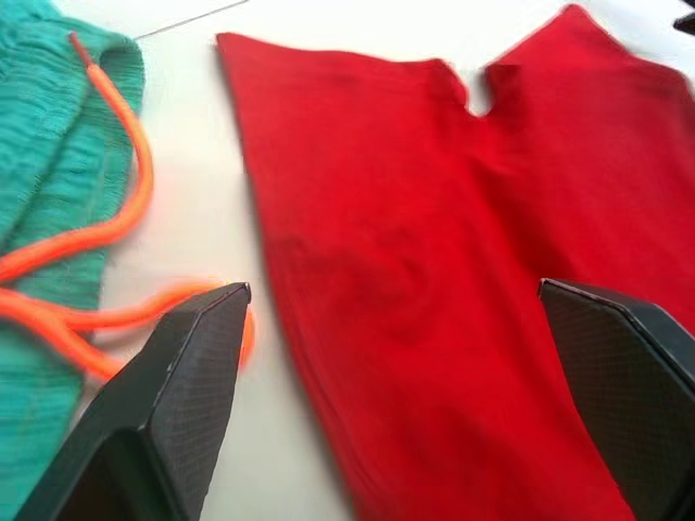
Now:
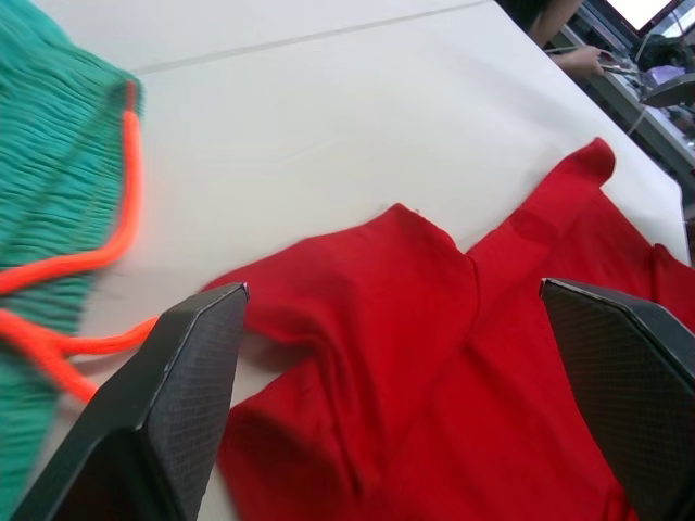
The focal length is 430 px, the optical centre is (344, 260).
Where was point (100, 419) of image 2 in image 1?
on the gripper
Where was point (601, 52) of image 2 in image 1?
out of view
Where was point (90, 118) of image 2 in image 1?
[86, 87]
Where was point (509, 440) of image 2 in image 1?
hidden
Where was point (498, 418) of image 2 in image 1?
hidden
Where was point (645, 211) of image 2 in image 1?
out of view
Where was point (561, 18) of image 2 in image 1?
out of view
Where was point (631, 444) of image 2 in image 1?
on the gripper
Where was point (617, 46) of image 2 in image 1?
out of view
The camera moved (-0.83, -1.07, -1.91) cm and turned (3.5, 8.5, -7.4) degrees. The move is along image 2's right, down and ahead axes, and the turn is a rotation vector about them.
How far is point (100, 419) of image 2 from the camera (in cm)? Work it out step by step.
In image 1: it moves with the camera, so can't triangulate
Estimated depth ≈ 5.5 cm
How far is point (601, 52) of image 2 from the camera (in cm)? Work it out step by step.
In image 1: out of view, so can't triangulate
Estimated depth ≈ 92.8 cm
